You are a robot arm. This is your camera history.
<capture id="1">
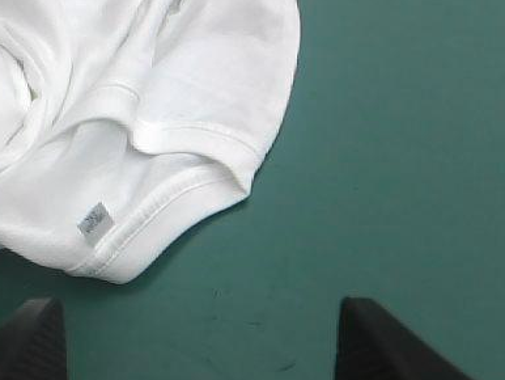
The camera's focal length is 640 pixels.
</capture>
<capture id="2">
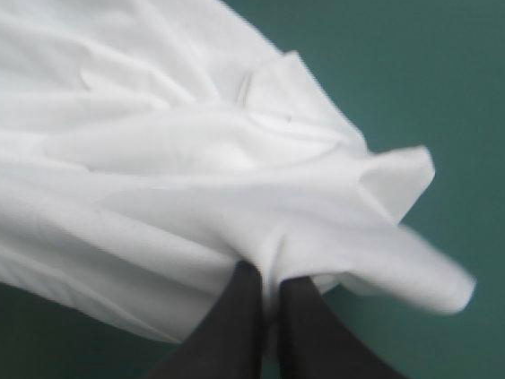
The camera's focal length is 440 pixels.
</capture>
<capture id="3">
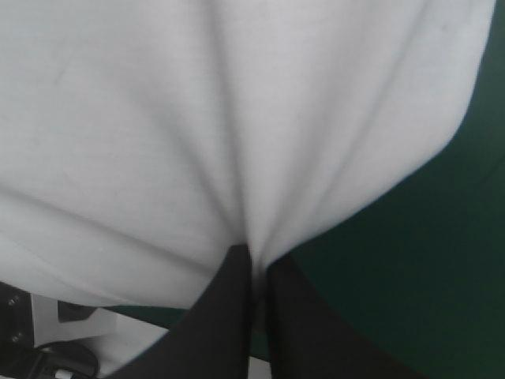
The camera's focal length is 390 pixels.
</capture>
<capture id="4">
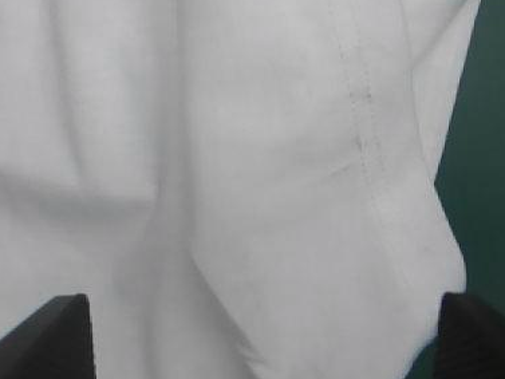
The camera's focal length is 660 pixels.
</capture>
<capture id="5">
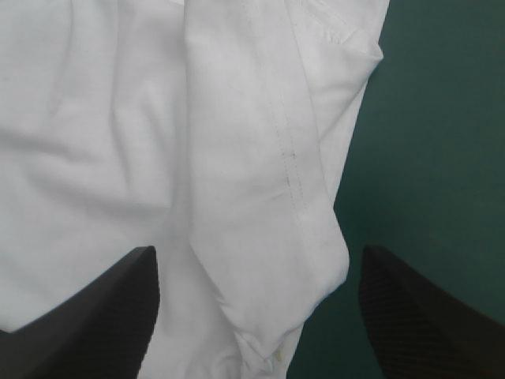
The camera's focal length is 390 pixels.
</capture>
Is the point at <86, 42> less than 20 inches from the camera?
yes
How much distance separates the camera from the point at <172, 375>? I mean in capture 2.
In camera coordinates, the point at <172, 375> has a depth of 2.7 inches.
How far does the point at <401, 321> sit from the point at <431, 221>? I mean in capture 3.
In the real scene, the point at <431, 221> and the point at <401, 321> are separated by 1.9 inches, point to point.
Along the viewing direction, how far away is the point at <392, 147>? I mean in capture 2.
Along the camera's viewing axis, the point at <392, 147> is 11.0 inches out.
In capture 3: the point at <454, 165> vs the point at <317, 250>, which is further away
Between the point at <454, 165> and the point at <317, 250>, the more distant from the lens is the point at <317, 250>.
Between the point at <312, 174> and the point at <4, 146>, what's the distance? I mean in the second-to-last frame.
The distance of the point at <312, 174> from the point at <4, 146> is about 4.6 inches.
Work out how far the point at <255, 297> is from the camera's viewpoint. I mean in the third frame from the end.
Looking through the camera, the point at <255, 297> is about 4.5 inches away.
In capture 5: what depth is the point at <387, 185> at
Seen from the camera, the point at <387, 185> lies at a depth of 8.8 inches.
